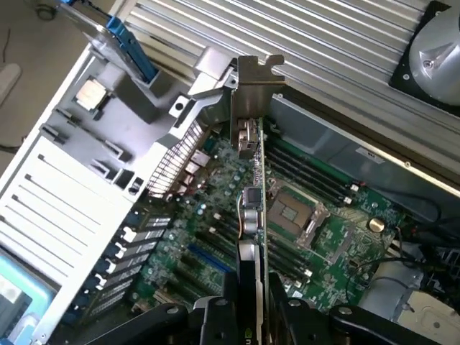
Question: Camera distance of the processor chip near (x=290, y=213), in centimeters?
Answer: 41.0

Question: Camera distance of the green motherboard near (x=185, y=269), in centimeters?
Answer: 41.4

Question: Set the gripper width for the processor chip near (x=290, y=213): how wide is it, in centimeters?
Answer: 5.4

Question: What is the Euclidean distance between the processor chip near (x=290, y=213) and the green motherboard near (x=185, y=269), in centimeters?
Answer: 17.3

